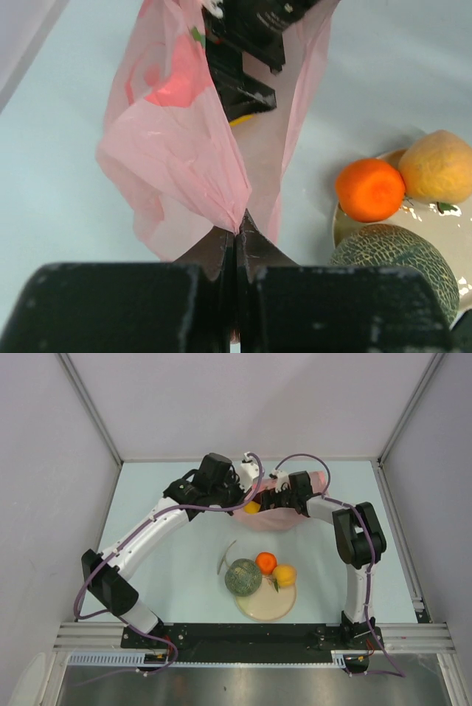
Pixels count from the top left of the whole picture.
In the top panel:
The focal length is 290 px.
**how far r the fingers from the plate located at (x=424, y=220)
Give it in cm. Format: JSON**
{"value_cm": 31.0}

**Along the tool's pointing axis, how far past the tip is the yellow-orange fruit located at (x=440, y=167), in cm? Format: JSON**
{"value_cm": 10.4}

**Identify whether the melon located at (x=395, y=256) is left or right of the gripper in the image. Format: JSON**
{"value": "right"}

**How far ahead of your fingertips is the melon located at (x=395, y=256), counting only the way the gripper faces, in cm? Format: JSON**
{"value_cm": 2.4}

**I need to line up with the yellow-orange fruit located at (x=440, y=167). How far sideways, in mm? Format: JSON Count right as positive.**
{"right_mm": 203}

